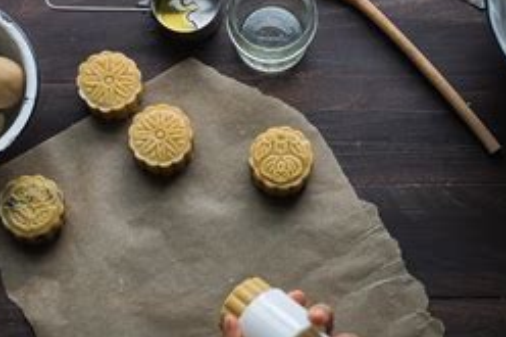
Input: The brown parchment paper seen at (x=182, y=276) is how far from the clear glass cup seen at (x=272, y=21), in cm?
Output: Close to 20.7 cm.
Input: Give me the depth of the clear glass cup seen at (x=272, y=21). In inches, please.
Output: 46.5 in from the camera.
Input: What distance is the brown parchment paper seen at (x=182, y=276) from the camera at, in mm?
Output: Depth: 1146 mm.
